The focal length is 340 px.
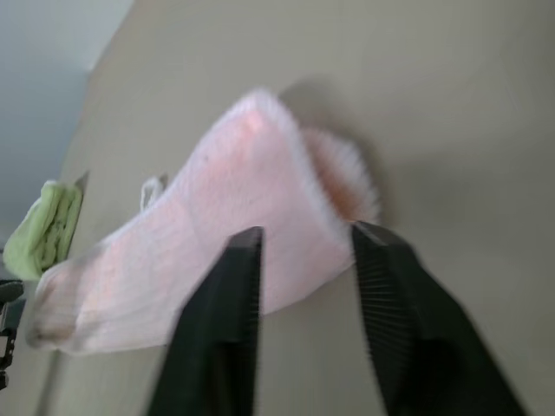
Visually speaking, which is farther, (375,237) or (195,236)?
(195,236)

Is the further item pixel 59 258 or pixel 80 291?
pixel 59 258

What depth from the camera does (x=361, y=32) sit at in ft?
0.592

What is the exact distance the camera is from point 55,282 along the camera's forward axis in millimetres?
398

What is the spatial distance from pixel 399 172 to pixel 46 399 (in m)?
0.513

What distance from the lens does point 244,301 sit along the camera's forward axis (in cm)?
6.6

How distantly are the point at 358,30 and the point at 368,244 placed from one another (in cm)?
14.1

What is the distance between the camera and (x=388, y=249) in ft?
0.250

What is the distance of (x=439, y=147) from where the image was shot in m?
0.133

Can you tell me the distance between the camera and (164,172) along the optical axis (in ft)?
1.082

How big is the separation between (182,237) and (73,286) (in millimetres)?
220

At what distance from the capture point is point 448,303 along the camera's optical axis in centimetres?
6.4

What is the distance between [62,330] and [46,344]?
0.028 m

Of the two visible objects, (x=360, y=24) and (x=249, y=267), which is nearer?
(x=249, y=267)

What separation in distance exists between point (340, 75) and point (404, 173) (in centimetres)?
7.3

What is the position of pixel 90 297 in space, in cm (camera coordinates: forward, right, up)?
(34.9, -18.6, -9.3)

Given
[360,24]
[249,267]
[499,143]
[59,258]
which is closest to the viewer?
[249,267]

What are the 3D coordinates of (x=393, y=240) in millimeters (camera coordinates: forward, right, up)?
(81, 28, -8)

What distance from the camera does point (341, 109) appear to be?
0.572 feet

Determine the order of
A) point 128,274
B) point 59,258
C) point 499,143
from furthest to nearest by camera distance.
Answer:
point 59,258 → point 128,274 → point 499,143

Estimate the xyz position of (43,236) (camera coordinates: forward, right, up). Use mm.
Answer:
(520, -350, -46)

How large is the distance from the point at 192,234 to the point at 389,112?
0.148 metres

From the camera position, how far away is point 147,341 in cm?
25.9
